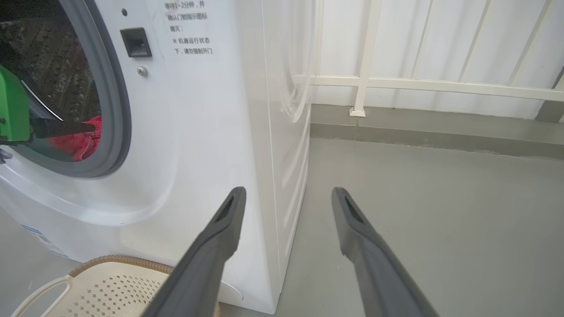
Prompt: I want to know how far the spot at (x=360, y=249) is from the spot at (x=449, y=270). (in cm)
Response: 54.8

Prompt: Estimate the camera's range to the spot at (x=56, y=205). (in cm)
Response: 33.9

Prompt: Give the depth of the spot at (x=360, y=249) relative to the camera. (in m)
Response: 0.070

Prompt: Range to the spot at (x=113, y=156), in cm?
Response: 24.8

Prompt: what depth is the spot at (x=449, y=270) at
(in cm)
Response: 44.9

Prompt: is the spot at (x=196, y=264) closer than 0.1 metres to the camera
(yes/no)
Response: Yes.

